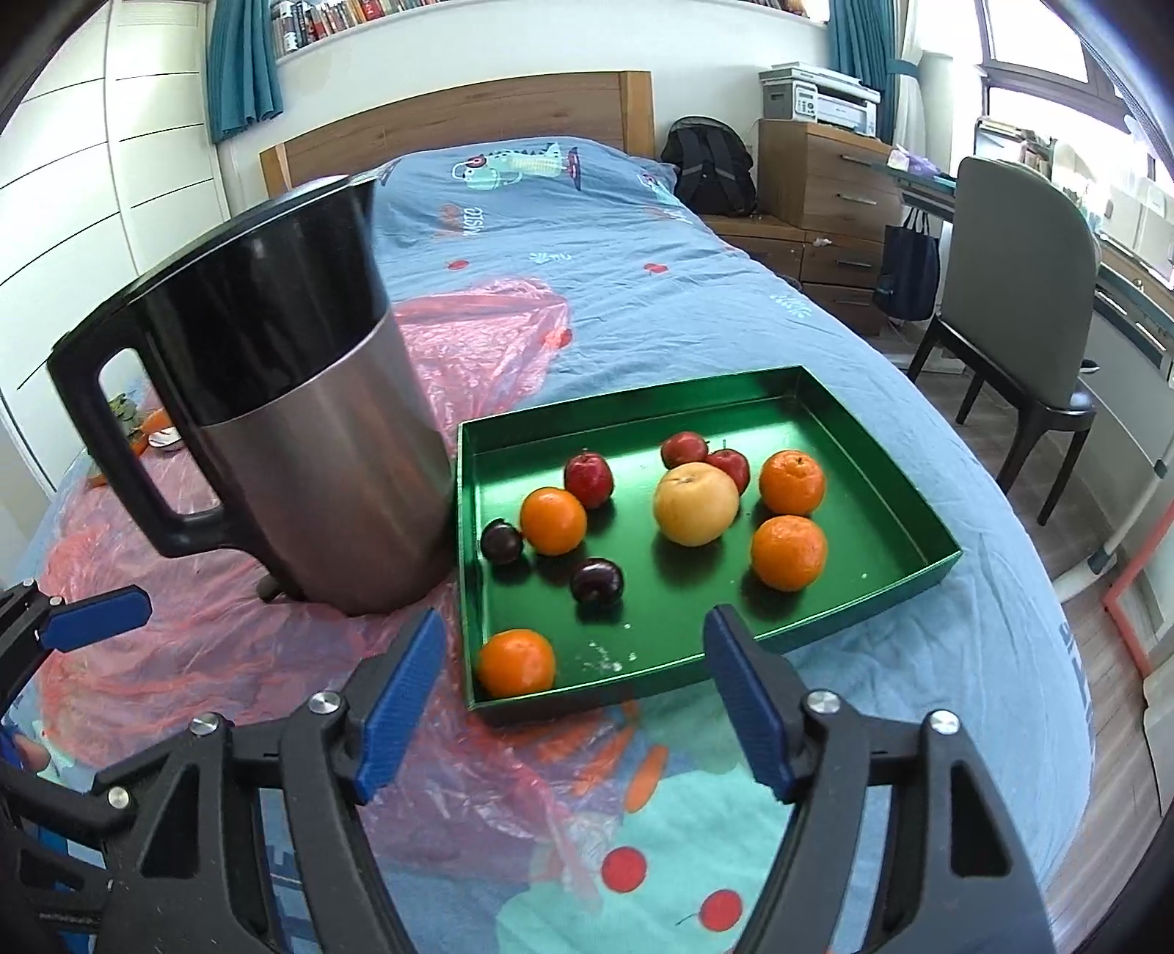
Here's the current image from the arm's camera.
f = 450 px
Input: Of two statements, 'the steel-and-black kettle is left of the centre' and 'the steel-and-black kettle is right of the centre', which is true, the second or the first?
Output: The first
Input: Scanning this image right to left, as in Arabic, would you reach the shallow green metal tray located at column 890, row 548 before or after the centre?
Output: Before
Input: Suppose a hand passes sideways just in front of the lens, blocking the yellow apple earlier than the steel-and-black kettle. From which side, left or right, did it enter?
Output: Right
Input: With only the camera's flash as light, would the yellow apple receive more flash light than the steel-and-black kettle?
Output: No
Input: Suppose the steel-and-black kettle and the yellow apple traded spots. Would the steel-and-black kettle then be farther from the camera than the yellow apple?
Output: Yes
